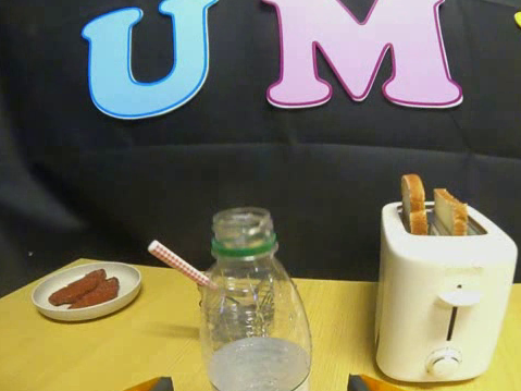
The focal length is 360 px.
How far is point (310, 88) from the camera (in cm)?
55.2
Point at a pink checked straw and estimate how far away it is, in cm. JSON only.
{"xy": [159, 249], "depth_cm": 33.8}
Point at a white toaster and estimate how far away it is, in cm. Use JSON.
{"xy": [444, 271], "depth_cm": 25.1}
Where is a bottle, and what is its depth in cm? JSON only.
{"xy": [256, 331], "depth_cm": 14.8}
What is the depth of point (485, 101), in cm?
48.1
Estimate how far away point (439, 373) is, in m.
0.27
